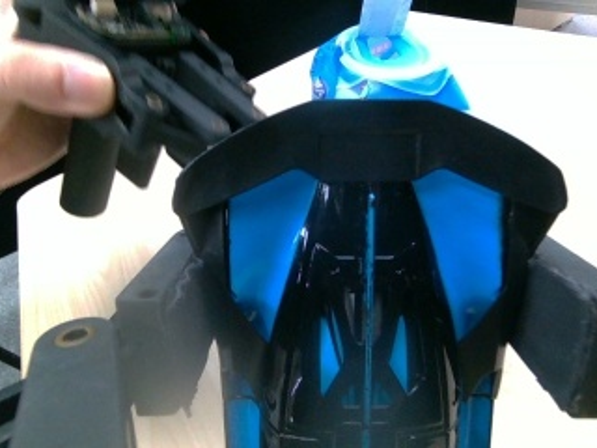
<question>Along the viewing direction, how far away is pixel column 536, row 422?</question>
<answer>~176 millimetres.</answer>
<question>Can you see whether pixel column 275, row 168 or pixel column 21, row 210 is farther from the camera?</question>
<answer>Pixel column 21, row 210.</answer>
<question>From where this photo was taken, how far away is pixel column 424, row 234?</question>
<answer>~72 millimetres.</answer>
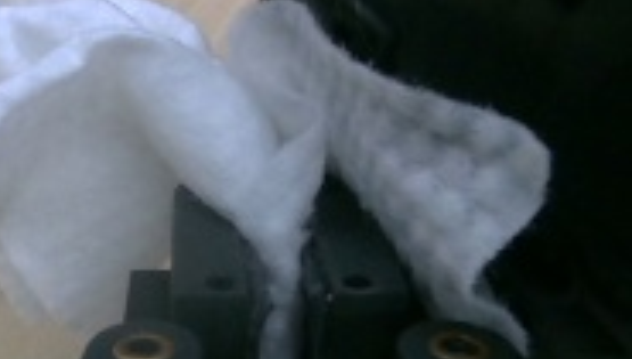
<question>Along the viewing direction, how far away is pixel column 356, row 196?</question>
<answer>~96 millimetres.</answer>
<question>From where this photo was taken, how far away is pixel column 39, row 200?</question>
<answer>~100 millimetres.</answer>
